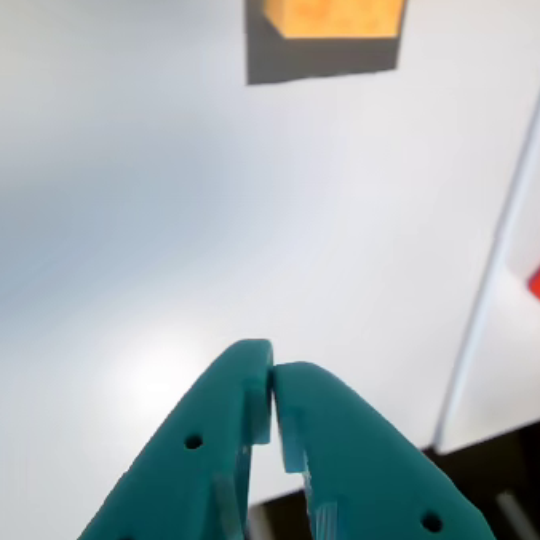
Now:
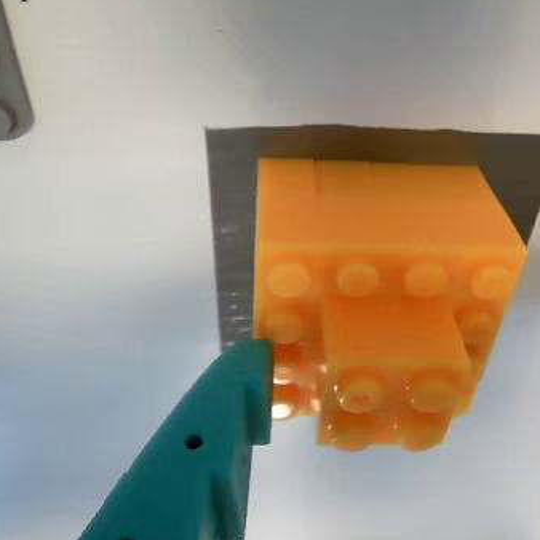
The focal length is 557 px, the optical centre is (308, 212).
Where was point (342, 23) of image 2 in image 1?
out of view
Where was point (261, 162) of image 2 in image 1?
out of view
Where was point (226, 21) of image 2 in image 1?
out of view
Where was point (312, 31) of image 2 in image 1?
out of view
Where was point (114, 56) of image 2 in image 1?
out of view
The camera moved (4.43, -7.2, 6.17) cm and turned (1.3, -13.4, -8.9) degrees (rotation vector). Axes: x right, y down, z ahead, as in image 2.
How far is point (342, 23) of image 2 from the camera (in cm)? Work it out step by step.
Match in image 1: out of view, so can't triangulate
Depth ~ 7.2 cm
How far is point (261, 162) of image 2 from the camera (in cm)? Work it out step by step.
Match in image 1: out of view, so can't triangulate
Depth ~ 8.2 cm
